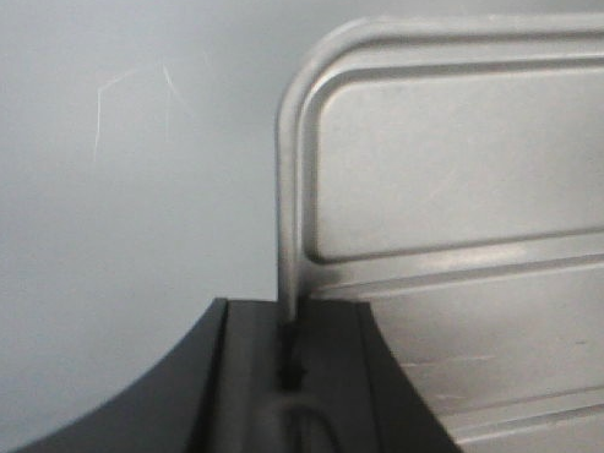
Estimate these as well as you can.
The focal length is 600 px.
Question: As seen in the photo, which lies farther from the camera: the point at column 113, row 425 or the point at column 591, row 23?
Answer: the point at column 591, row 23

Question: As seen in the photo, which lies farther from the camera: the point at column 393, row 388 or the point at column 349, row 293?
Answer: the point at column 349, row 293

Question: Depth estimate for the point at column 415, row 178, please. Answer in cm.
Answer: around 12.4 cm

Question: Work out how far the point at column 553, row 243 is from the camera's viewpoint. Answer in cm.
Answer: around 13.9 cm

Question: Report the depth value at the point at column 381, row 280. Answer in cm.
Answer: around 13.0 cm

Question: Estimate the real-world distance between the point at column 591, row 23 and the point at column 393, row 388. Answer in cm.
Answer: around 8.1 cm

